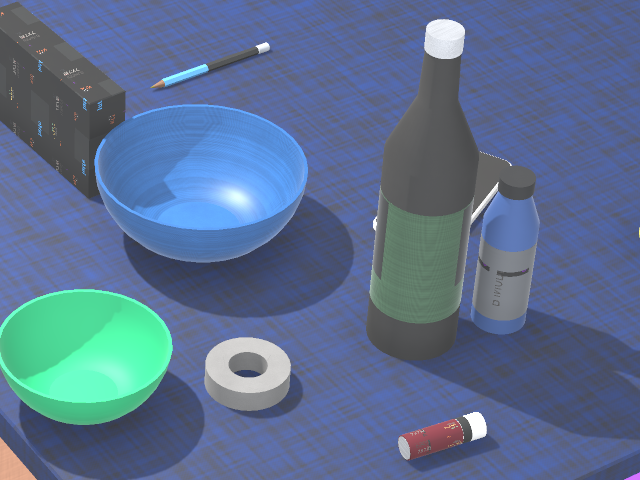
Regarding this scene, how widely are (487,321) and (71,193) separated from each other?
39.6cm

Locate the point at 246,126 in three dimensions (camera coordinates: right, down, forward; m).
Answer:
(-0.065, -0.101, 2.260)

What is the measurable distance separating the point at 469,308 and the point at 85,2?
57.4 cm

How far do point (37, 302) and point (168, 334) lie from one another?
0.11 meters

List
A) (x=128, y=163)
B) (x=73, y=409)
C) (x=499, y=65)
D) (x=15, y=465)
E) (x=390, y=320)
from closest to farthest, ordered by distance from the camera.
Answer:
(x=73, y=409)
(x=390, y=320)
(x=128, y=163)
(x=499, y=65)
(x=15, y=465)

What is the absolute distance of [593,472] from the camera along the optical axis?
202.0 centimetres

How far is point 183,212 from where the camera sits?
7.368 feet

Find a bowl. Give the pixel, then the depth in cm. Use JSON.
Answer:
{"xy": [200, 180], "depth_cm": 227.1}

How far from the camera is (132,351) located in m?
2.07

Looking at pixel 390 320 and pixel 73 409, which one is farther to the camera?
pixel 390 320

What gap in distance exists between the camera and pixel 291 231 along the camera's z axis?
2241mm

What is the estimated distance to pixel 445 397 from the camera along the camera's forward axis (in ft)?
6.82

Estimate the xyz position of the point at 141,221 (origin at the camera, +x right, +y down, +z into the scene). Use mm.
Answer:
(-149, -15, 2129)

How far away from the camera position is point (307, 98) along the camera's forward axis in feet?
7.89

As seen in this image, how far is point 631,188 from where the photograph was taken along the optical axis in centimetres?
232.6

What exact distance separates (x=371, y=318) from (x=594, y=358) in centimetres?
19.0

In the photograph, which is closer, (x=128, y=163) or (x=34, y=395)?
(x=34, y=395)

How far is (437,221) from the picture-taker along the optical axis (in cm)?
202.5
